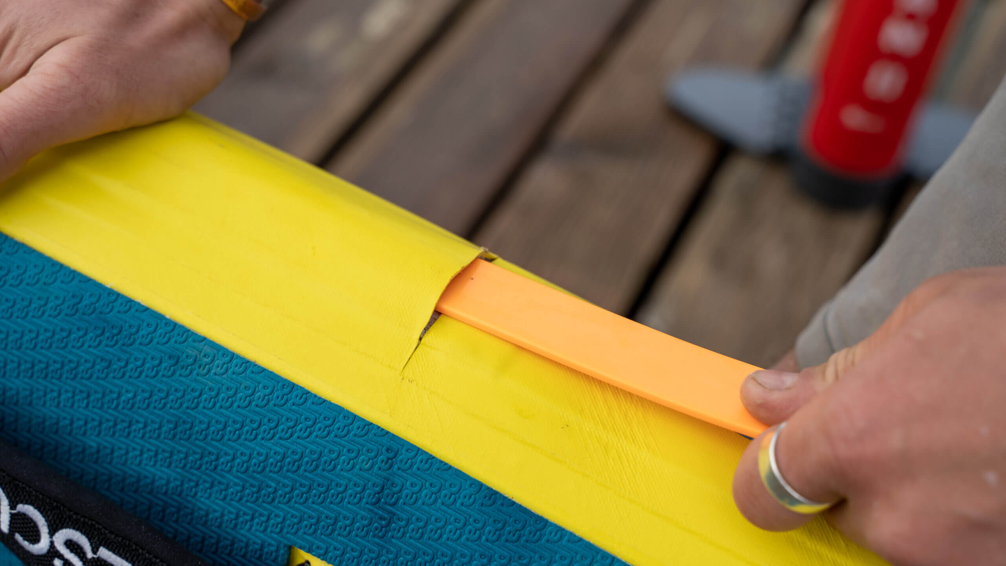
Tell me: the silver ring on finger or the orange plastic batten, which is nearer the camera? the silver ring on finger
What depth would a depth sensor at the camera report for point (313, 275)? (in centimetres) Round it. 27 cm
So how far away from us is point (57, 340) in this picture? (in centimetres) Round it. 27 cm
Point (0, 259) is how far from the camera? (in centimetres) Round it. 28 cm
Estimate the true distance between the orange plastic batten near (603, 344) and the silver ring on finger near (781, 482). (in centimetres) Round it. 6 cm
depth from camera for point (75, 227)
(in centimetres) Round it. 27 cm
